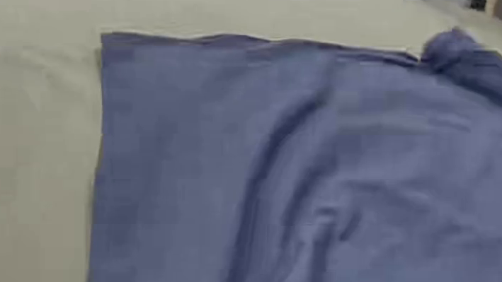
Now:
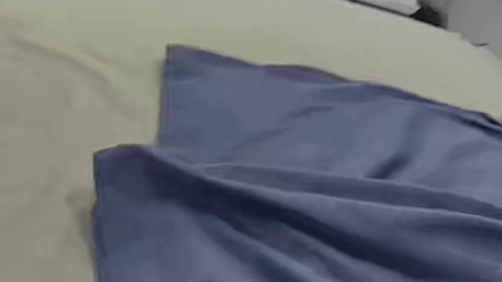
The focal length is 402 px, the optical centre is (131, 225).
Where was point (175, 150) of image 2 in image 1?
[122, 129]
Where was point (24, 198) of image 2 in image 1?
[1, 182]
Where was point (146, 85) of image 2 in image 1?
[89, 74]
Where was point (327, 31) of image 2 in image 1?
[251, 1]
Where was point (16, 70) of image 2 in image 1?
out of view
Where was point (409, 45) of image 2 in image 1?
[332, 2]
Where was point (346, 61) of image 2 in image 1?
[270, 25]
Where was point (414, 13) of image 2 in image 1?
out of view
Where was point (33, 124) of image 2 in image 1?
out of view
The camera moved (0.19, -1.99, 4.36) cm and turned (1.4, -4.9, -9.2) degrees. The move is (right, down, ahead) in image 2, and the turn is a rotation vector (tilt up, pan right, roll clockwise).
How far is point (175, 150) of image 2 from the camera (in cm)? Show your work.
In image 1: (122, 129)
Lens distortion: small
Without the rotation = (122, 129) rotated by (-1.4, 4.9, 9.2) degrees = (171, 142)
Parallax in y = 142 - 150 = -8 px, too small to triangulate
Depth by eye ~ 26.1 cm
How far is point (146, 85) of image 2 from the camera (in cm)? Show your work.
In image 1: (89, 74)
Lens distortion: too large to triangulate
Depth by eye ~ 34.2 cm
